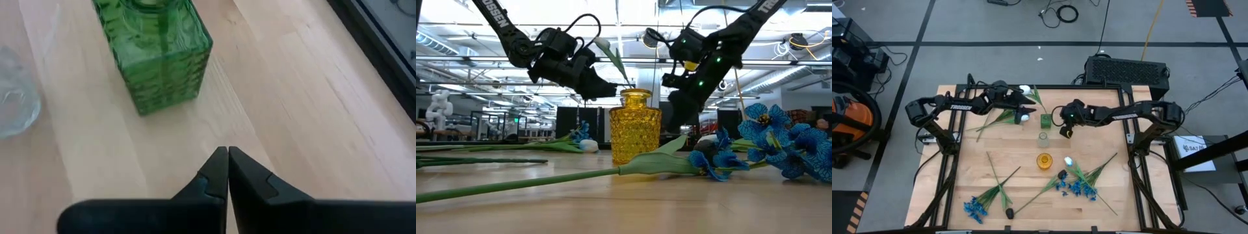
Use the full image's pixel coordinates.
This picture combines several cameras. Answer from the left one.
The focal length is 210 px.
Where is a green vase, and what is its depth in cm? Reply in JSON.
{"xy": [152, 52], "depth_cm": 10.3}
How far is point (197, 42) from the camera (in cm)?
10.8
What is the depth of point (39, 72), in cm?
16.0
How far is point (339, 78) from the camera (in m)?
0.207
